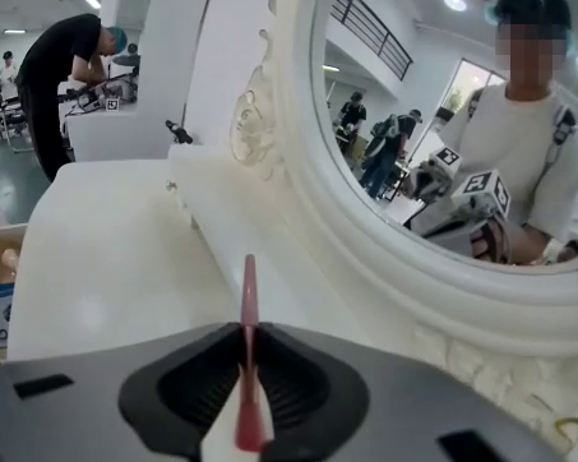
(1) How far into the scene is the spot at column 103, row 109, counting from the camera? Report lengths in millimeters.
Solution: Its depth is about 597 millimeters.
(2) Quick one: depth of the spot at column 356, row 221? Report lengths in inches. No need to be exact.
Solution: Close to 8 inches.
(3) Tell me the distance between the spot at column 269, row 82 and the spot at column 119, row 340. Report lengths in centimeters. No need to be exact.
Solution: roughly 42 centimeters
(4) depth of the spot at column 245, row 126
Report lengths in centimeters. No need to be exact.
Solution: Close to 32 centimeters.
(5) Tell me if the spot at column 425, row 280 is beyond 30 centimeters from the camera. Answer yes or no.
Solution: No
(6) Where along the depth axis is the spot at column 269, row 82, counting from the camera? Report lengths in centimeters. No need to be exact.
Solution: Estimated at 26 centimeters.
